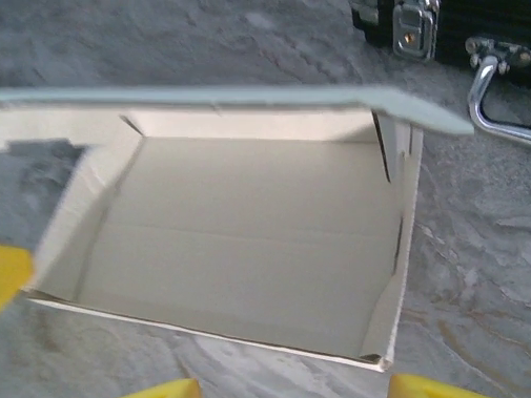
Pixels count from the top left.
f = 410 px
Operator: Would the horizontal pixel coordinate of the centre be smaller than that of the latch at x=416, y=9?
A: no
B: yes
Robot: B
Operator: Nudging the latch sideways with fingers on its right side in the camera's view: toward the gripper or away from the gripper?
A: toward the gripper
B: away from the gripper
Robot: A
